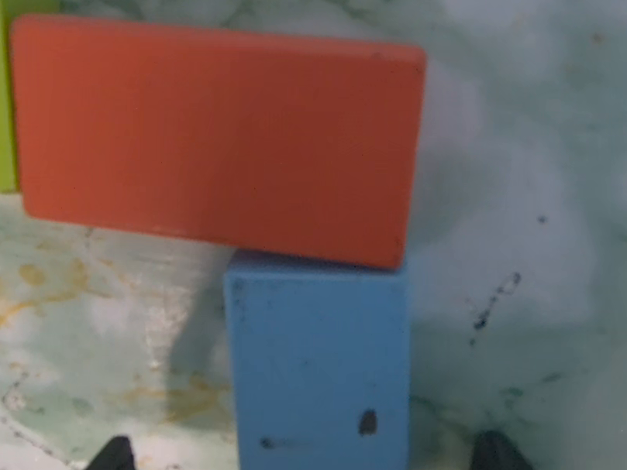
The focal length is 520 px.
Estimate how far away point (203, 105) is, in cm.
7.4
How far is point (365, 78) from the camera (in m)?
0.069
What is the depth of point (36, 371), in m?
0.108
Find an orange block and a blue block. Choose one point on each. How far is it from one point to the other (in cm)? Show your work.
Orange block: at (240, 138), depth ≈ 7.4 cm
Blue block: at (318, 320), depth ≈ 7.9 cm
Offset across the image ≈ 2.8 cm
Depth offset = 7.9 - 7.4 = 0.5 cm
Straight-line distance = √(offset across the image² + depth offset²) = √(2.8² + 0.5²) = 2.8 cm
